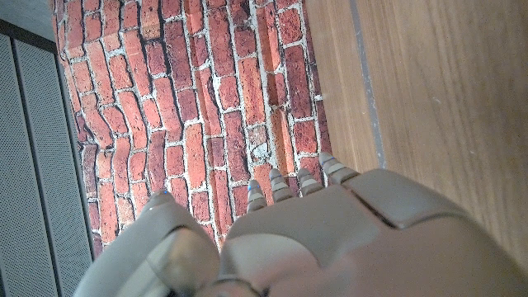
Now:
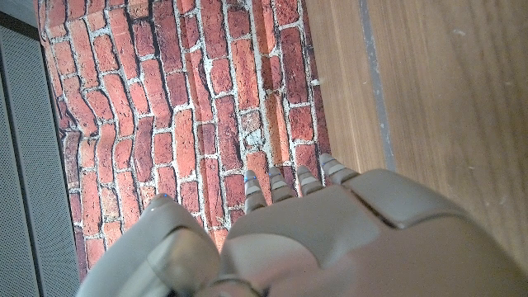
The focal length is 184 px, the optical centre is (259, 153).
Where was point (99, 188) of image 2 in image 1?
[115, 198]
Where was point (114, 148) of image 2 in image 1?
[129, 160]
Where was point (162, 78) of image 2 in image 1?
[174, 95]
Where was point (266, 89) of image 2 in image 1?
[271, 105]
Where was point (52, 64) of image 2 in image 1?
[71, 82]
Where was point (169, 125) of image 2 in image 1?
[180, 139]
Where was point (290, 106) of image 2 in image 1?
[295, 120]
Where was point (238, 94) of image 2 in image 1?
[245, 110]
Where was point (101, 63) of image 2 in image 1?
[116, 81]
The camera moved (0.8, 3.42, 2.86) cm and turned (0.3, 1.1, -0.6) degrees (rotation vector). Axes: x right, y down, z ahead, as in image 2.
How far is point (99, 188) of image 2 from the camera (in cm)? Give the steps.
Same point in image 1: (115, 198)
Lens distortion: small
With the camera's turn undone = (115, 198) rotated by (-0.3, -1.1, 0.6) degrees = (109, 198)
Parallax in x = 109 - 99 = 10 px
Pixels from centre = 109 - 259 = -150 px
Depth = (focal length × move right - pixels from centre × move ahead) / parallax = (184 × 0.8 - (-150) × 2.86) / 10 = (147.2 - (-429)) / 10 = 576.2 / 10 = 57.6 cm
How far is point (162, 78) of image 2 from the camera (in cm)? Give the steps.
Same point in image 1: (174, 95)
Lens distortion: small, but non-square pixels can throw off triangulation
Depth by eye ≈ 52.7 cm
